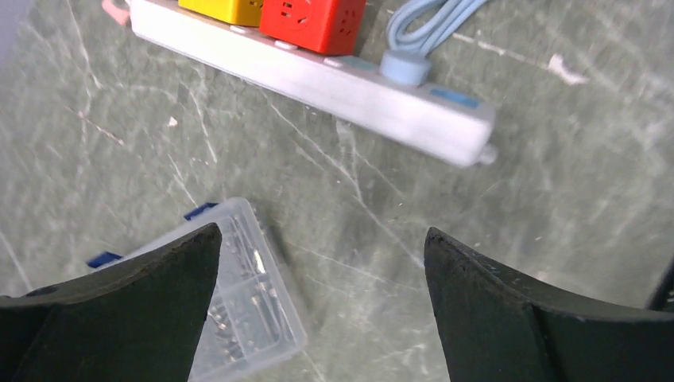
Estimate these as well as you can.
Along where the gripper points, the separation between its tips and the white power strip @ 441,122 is 8.5cm.
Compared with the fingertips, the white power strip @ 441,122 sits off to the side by 6.9cm right.
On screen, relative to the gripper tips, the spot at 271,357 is lower.
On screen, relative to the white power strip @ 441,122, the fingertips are lower.
